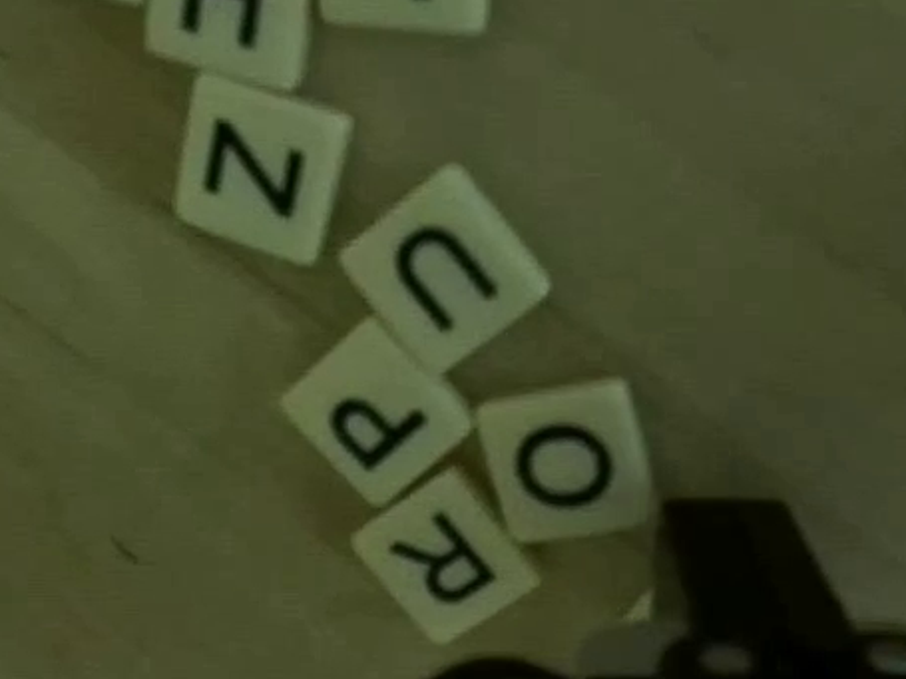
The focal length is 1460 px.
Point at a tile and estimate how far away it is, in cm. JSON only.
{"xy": [259, 168], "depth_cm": 17.0}
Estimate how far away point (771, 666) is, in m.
0.127
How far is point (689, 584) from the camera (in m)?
0.145
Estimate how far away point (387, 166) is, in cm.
17.0
